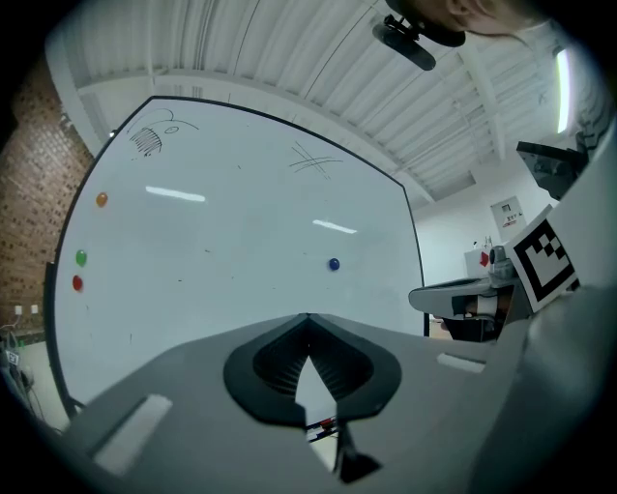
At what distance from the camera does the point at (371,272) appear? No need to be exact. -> The point at (371,272) sits about 16 inches away.
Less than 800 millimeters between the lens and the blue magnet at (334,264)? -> Yes.
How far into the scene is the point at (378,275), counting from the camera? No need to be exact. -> Approximately 17 inches.
